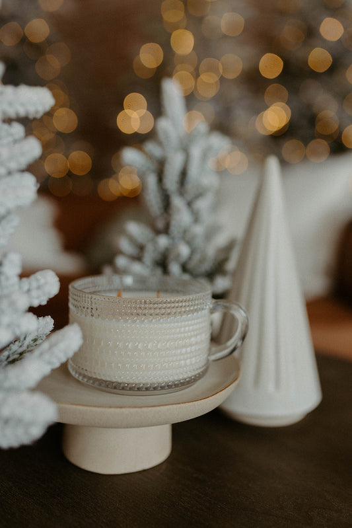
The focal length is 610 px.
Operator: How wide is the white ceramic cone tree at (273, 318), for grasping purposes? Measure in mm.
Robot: 68 mm
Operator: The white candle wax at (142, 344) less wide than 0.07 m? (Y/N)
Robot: N
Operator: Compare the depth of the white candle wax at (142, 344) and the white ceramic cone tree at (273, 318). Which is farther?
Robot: the white ceramic cone tree
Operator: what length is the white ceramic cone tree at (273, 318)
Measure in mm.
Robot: 224 mm
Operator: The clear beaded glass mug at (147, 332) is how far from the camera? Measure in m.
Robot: 0.415 m
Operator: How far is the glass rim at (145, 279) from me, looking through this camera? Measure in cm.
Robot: 51.5 cm
